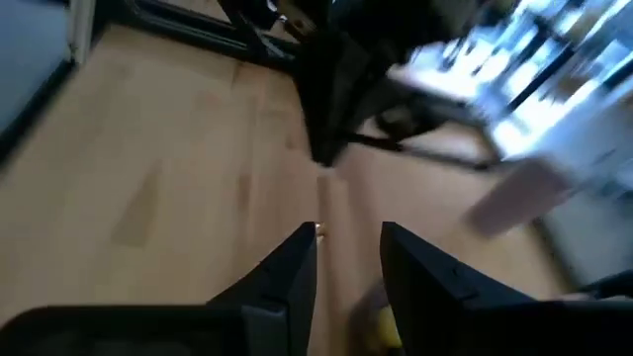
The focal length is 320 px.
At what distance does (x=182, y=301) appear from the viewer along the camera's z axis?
0.284m

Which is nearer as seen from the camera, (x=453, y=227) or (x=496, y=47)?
(x=453, y=227)

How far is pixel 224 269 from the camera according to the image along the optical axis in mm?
315

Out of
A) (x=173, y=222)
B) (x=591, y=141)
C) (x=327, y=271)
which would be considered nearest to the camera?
(x=173, y=222)

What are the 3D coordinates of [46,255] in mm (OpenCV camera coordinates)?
(-233, 66, 267)

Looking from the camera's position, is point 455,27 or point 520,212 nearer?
point 455,27

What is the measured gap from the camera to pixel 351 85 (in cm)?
21.1

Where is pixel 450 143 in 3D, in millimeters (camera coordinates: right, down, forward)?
(244, -65, 614)

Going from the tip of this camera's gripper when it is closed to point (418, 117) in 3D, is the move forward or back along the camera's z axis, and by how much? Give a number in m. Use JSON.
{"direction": "forward", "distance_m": 0.160}

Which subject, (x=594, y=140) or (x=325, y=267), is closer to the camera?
(x=325, y=267)

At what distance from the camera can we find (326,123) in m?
0.201

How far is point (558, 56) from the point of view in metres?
3.021

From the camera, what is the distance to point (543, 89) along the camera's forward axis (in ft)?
11.118

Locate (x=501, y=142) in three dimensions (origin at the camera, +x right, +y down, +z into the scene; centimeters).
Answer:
(37.0, -7.2, 66.0)

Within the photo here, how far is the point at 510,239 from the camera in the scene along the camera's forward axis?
0.507 metres

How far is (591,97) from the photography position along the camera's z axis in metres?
3.491

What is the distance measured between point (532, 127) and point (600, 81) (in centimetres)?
115.8

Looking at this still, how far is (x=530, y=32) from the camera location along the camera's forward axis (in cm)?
309.8

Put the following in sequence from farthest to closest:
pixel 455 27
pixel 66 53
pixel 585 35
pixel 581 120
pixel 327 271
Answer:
pixel 581 120 → pixel 585 35 → pixel 66 53 → pixel 327 271 → pixel 455 27

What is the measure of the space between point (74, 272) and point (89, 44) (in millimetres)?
317

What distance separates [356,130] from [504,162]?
1.810 ft

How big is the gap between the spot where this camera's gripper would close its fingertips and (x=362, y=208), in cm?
32.7

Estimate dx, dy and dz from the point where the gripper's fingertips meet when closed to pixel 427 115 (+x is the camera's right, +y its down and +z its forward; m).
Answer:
(0.076, -0.071, 0.157)

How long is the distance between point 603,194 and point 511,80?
57.45 inches

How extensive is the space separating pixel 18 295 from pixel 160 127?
0.700 ft

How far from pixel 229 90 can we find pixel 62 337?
0.479 meters

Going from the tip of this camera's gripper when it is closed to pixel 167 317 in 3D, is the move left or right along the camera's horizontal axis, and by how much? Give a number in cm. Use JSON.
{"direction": "left", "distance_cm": 2.7}
